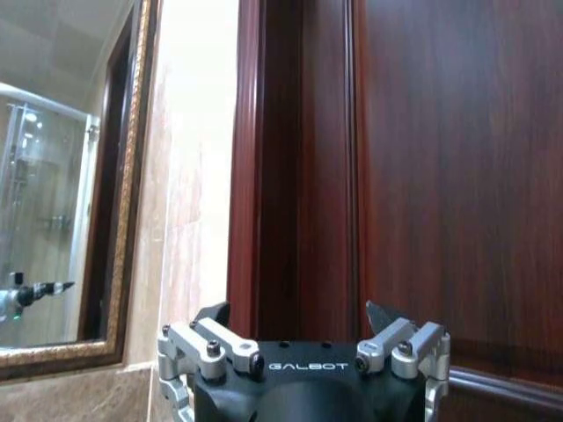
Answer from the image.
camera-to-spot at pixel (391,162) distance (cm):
43.6
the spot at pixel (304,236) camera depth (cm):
53.4
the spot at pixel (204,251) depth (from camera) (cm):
65.7
